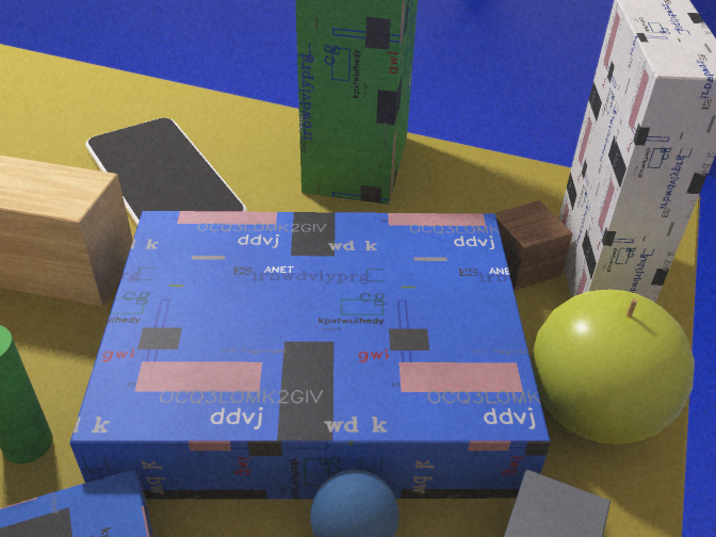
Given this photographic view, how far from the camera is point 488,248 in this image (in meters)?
0.44

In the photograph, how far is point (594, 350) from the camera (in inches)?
14.05

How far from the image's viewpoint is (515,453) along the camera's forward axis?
0.34m

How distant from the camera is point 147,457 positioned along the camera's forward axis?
342 mm

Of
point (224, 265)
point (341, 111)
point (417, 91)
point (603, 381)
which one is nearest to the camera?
point (603, 381)

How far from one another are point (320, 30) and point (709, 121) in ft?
0.75

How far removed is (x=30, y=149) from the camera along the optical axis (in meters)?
0.58

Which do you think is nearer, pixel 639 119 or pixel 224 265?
pixel 639 119

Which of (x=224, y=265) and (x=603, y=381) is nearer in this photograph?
(x=603, y=381)

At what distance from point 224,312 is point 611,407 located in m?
0.20

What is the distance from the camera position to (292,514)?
0.36 m

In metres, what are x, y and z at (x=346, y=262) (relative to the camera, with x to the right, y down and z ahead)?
(-0.006, -0.003, 0.425)

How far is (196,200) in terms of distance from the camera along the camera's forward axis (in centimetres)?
52.8

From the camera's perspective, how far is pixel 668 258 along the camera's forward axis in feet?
1.37

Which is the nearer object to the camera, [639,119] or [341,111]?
[639,119]

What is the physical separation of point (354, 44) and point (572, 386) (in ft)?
0.80

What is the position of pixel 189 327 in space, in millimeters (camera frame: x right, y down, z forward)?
(-85, 30, 386)

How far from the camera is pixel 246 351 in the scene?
375 millimetres

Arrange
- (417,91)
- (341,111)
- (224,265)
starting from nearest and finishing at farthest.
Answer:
1. (224,265)
2. (341,111)
3. (417,91)

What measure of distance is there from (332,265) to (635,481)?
0.629 ft

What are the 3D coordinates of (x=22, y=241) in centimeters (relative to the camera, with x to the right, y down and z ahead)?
(-19.2, -1.6, 43.7)

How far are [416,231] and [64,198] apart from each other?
0.20m

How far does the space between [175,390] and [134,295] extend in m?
0.07
